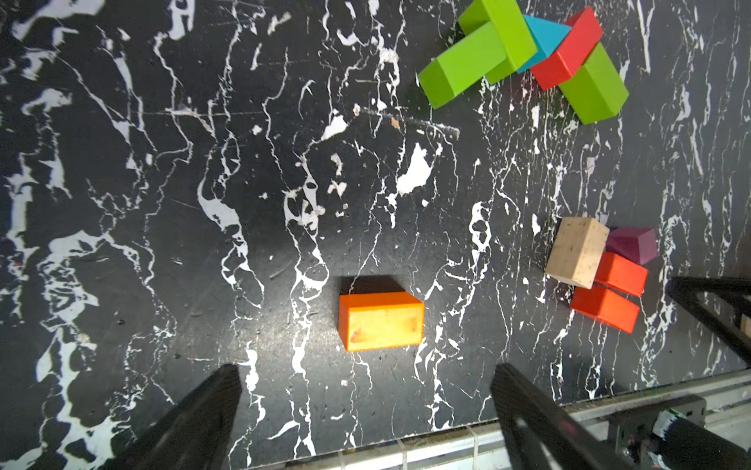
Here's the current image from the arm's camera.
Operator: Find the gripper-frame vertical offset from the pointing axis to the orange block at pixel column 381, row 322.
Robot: Down: 4.8 centimeters.
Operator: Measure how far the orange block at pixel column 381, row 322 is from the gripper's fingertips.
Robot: 8.9 centimeters.
